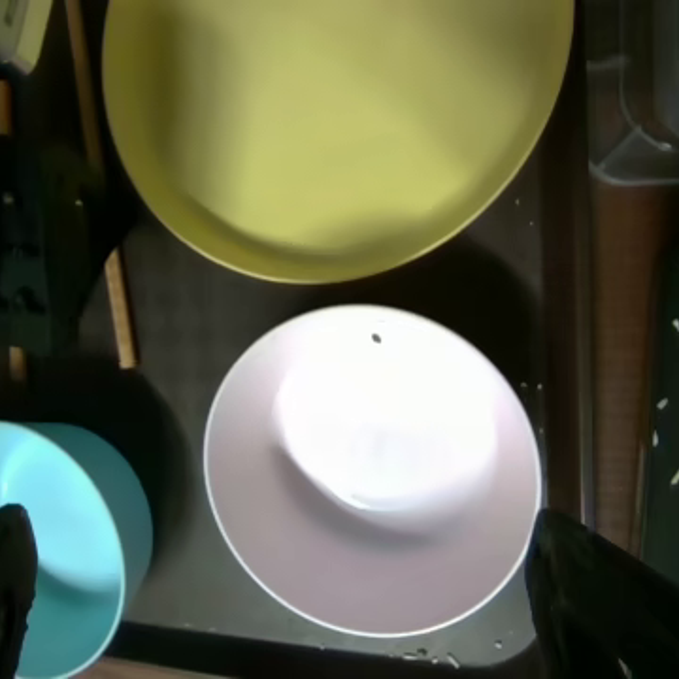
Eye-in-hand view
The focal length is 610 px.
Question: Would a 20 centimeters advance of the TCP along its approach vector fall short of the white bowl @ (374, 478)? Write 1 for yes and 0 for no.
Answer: 0

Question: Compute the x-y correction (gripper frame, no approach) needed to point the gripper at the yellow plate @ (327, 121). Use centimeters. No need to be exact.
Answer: Move the gripper 2 centimeters to the right and 5 centimeters up.

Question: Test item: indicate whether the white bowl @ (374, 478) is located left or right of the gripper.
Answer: For the white bowl @ (374, 478), it's right.

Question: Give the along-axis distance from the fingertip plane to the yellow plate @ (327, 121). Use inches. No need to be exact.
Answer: 8 inches forward.

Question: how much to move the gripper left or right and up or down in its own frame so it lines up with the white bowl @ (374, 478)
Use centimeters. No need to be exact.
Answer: The in-plane displacement from the gripper axis to the white bowl @ (374, 478) amounts to 4 centimeters to the right and 9 centimeters down.

